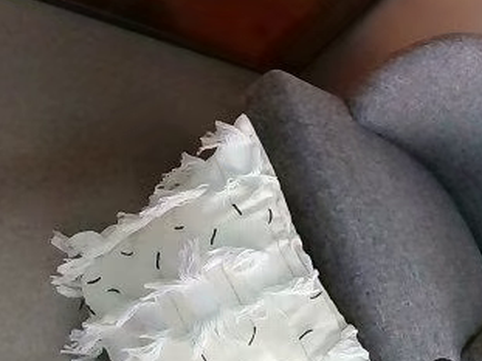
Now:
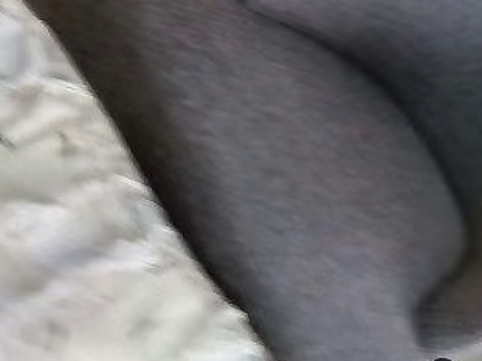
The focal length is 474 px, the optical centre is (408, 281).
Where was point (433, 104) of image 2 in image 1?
[476, 194]
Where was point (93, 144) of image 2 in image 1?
[284, 215]
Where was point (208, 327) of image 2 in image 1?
[342, 337]
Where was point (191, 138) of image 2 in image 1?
[331, 214]
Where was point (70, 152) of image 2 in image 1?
[273, 220]
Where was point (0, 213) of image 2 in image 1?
[234, 253]
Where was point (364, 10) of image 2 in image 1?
[435, 126]
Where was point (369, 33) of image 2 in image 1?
[436, 141]
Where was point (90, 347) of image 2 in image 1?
[272, 343]
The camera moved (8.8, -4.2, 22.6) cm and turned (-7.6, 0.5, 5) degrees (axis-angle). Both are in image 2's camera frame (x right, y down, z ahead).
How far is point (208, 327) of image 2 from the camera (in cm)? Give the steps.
In image 1: (342, 337)
Lens distortion: small
With the camera's turn undone = (342, 337) rotated by (7.6, -0.5, -5) degrees = (341, 280)
Parallax in x = 341 - 208 = 133 px
Pixels from centre = 341 - 408 = -67 px
Depth = (focal length · move right - pixels from centre · move ahead) / parallax = (474 · 8.8 - (-67) · 22.6) / 133 = (4171.2 - (-1514.2)) / 133 = 5685.4 / 133 = 42.7 cm
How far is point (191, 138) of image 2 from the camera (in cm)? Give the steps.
In image 1: (331, 214)
Lens distortion: small
With the camera's turn undone = (331, 214) rotated by (7.6, -0.5, -5) degrees = (316, 156)
Parallax in x = 316 - 191 = 125 px
Pixels from centre = 316 - 408 = -92 px
Depth = (focal length · move right - pixels from centre · move ahead) / parallax = (474 · 8.8 - (-92) · 22.6) / 125 = (4171.2 - (-2079.2)) / 125 = 6250.4 / 125 = 50.0 cm
